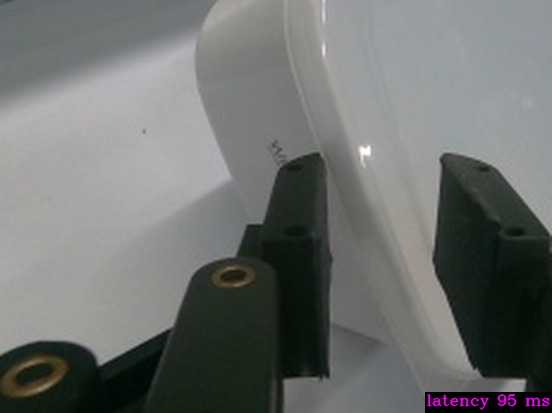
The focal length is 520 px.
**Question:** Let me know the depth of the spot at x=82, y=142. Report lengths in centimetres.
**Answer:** roughly 18.8 centimetres

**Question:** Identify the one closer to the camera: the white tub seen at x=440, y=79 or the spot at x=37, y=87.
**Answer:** the white tub seen at x=440, y=79

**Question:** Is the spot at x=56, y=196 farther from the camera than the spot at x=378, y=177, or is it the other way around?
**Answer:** the spot at x=56, y=196

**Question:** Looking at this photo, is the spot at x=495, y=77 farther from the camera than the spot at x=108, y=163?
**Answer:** no

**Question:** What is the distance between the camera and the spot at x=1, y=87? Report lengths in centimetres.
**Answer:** roughly 19.4 centimetres

